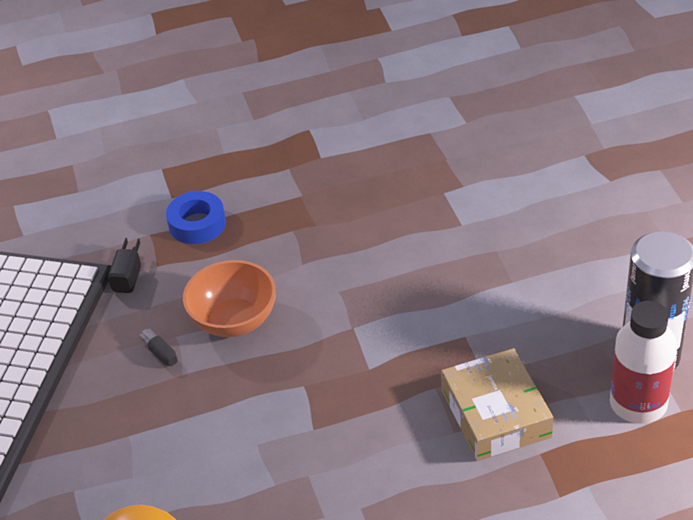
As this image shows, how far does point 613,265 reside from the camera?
131.3 centimetres

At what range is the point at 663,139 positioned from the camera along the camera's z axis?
1.436 m

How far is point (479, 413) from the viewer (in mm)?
1161

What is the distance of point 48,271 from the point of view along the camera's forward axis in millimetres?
1332

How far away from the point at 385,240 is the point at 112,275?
26.6 centimetres

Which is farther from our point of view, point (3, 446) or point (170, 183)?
point (170, 183)

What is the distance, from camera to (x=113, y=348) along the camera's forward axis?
127.9cm

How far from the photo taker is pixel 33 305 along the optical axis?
4.272 feet

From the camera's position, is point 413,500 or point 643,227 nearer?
point 413,500

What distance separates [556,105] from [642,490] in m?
0.503

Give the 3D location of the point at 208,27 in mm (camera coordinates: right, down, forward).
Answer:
(-163, -275, 1632)

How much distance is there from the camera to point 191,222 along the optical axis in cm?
136.5

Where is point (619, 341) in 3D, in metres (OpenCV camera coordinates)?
(0.225, 0.067, 1.139)

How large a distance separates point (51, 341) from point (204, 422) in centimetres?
17.1

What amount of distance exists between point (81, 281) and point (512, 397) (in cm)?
43.1

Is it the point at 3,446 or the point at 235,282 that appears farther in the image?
the point at 235,282

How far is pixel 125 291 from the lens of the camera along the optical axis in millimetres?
1324
